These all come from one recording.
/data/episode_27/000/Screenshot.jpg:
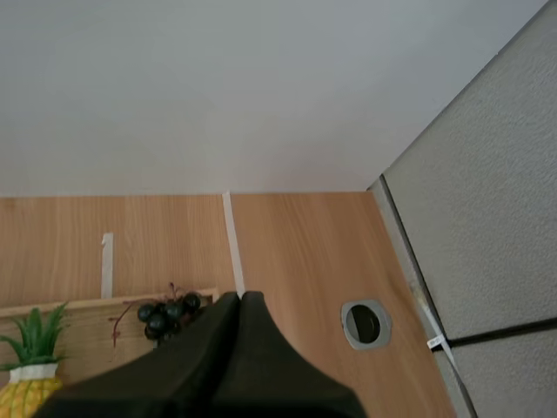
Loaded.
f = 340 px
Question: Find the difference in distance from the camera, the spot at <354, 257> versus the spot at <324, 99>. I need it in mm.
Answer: 154 mm.

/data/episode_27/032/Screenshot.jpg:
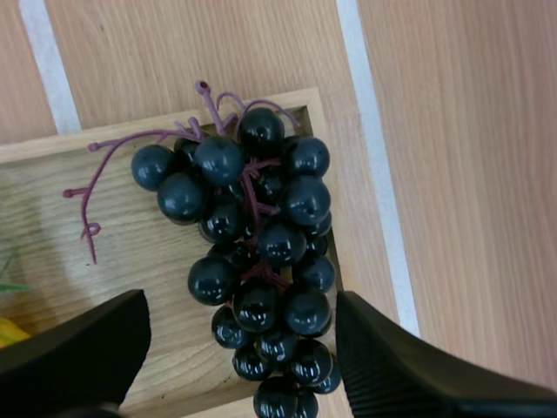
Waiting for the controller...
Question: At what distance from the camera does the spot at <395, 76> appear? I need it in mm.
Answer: 201 mm.

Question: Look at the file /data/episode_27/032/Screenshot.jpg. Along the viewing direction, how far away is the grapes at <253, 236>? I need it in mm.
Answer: 160 mm.

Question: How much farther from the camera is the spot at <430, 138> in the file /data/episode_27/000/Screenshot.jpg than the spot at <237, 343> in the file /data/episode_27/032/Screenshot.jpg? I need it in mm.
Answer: 327 mm.

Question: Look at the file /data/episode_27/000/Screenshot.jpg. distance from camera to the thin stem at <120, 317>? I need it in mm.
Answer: 388 mm.

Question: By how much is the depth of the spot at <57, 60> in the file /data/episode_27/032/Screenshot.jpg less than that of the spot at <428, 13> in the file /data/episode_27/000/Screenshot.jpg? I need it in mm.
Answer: 133 mm.

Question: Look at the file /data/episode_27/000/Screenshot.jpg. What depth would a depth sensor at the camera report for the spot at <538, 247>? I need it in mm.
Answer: 357 mm.

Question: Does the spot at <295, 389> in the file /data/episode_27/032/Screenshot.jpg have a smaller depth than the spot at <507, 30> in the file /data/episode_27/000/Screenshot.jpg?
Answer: Yep.

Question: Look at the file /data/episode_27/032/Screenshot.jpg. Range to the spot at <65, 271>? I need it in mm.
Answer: 176 mm.

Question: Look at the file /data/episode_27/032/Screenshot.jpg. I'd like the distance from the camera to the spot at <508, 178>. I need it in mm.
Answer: 218 mm.

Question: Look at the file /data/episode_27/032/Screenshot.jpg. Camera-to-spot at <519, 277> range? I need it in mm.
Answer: 227 mm.

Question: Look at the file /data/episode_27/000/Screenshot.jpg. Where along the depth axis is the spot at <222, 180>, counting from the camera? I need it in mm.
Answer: 494 mm.

